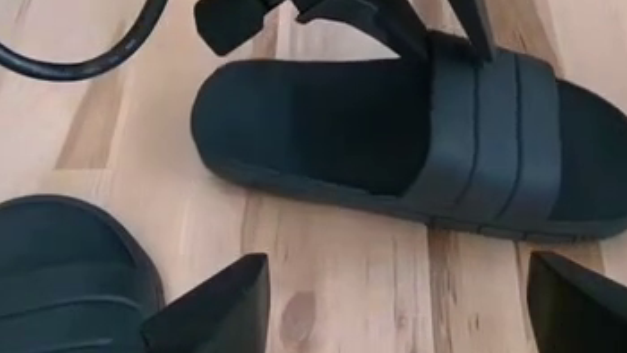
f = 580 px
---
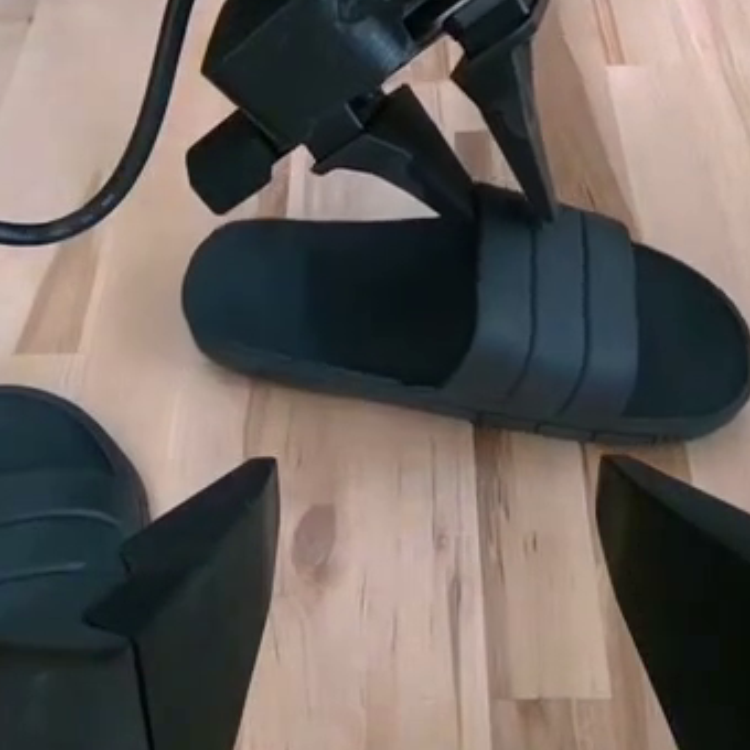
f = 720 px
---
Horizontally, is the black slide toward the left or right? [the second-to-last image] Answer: right
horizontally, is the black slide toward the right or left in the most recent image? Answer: right
